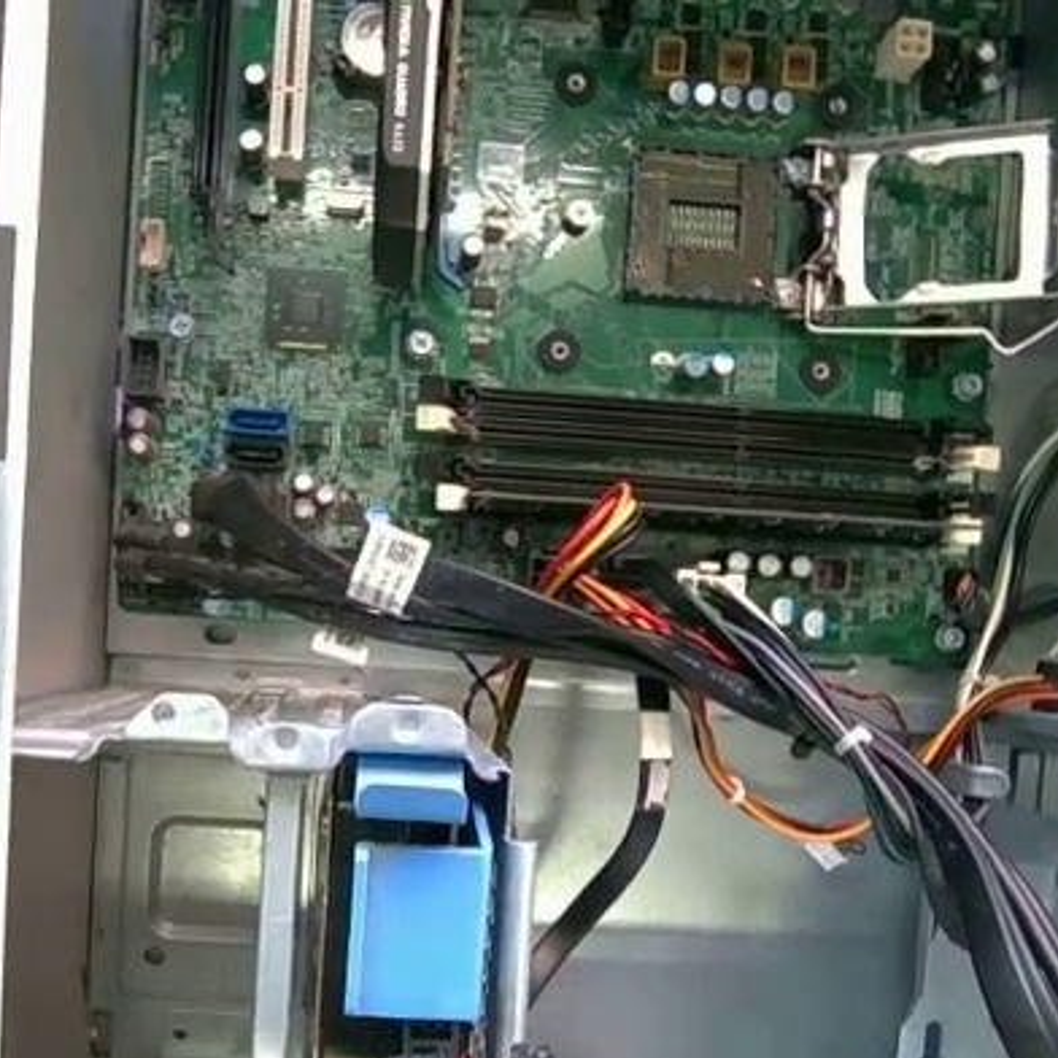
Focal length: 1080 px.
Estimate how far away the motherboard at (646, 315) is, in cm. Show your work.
Real span ≈ 22.9 cm
Endpoints: (129, 288), (964, 332)
Span in pixels = √((964 − 129)² + (332 − 288)²) = 836 px
Depth = focal length × real span ÷ span in pixels = 1080 × 22.9 ÷ 836 = 29.6 cm
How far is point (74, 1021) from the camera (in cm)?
28.8
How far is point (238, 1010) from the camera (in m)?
0.32
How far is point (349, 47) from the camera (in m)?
0.29
